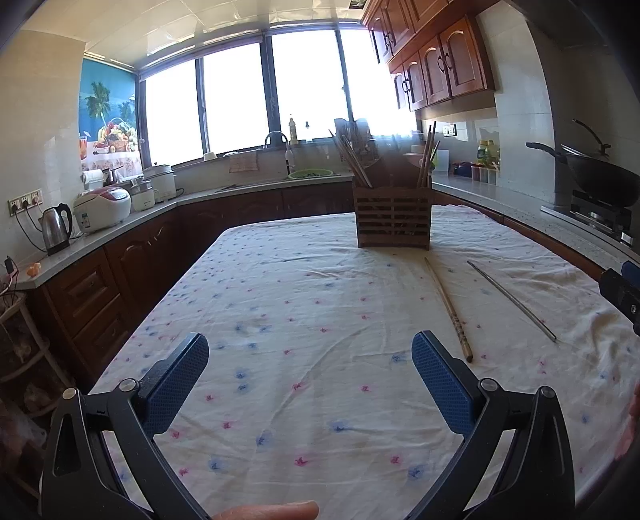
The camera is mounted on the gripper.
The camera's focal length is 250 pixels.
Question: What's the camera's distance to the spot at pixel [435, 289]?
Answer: ~30.5 centimetres

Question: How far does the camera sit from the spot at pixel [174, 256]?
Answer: ~139.1 centimetres

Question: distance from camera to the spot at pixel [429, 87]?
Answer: ~111.5 centimetres

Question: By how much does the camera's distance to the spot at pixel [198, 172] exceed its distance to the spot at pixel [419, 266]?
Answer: ~152.3 centimetres

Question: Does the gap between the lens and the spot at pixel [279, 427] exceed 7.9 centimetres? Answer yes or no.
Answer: yes

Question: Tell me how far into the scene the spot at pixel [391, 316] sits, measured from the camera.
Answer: ~26.5 centimetres

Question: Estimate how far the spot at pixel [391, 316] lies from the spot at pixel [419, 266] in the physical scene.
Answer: ~14.6 centimetres

